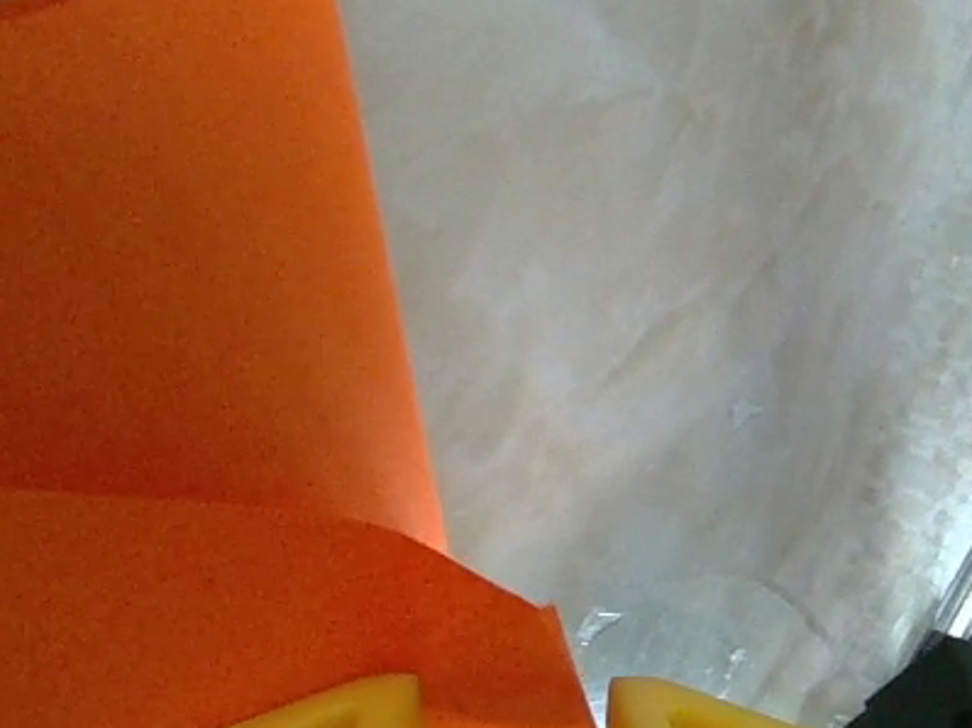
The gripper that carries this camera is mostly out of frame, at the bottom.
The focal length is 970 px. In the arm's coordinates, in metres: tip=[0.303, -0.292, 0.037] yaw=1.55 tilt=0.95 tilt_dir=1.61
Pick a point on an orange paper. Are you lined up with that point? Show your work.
Orange paper: at (64, 247)
Spot straight below the gripper: (503, 717)
Offset right in the picture: about -0.027 m
Offset up in the picture: about 0.051 m
Picture right, in the arm's axes = (cos(yaw), sin(yaw)) = (cos(1.55), sin(1.55)) = (0.021, 1.000)
Picture up, in the arm's axes = (-sin(yaw), cos(yaw)) = (-1.000, 0.021)
Move = offset right * picture right + offset up * picture up = -0.027 * (0.021, 1.000) + 0.051 * (-1.000, 0.021) = (-0.052, -0.026) m
Target = tip + move = (0.303, -0.292) + (-0.052, -0.026) = (0.251, -0.318) m
Distance to move = sqrt((-0.052)^2 + (-0.026)^2) = 0.058 m
Lined up (within 0.02 m)? 0.058 >= 0.02, so no
